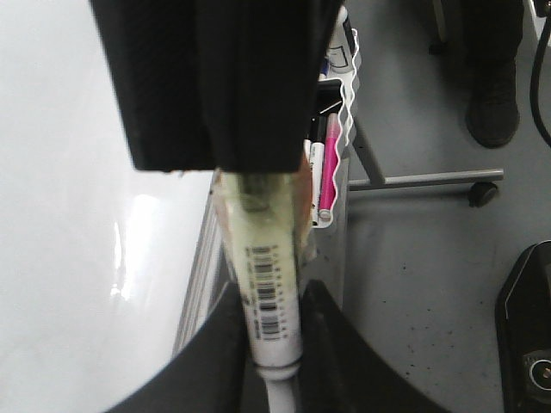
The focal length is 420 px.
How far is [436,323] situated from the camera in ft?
3.117

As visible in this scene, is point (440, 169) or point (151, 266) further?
point (440, 169)

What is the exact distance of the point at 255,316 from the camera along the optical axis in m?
0.094

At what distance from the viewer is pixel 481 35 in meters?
1.124

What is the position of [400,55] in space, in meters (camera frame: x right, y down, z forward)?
(0.405, -0.435, 1.387)

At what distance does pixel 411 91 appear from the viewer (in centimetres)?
129.9

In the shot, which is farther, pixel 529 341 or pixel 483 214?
pixel 483 214

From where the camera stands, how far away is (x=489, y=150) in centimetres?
110.5

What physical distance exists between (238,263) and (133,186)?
226mm

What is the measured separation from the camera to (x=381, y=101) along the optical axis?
4.360 ft

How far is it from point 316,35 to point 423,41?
146.0cm

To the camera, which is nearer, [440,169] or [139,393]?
[139,393]

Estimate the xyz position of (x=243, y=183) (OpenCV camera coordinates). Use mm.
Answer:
(-6, -1, 78)

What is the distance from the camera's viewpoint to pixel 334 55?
572 millimetres

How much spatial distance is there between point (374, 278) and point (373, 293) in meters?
0.039

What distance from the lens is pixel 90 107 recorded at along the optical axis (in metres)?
0.304

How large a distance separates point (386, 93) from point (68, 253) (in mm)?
1222

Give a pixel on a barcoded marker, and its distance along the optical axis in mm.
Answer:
(269,297), 92 mm
